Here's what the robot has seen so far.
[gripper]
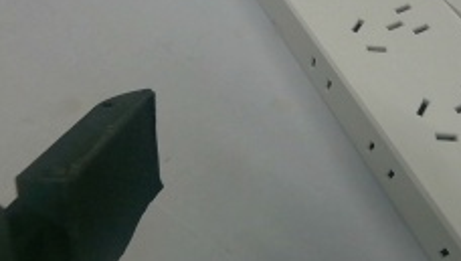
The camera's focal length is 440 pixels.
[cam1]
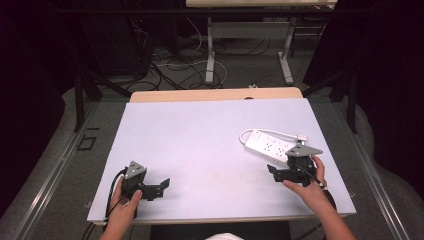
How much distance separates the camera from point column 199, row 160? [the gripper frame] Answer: 7.0 inches
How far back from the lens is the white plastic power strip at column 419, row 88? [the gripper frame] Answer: 6.3 inches
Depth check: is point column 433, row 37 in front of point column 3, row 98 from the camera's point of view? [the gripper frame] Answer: Yes
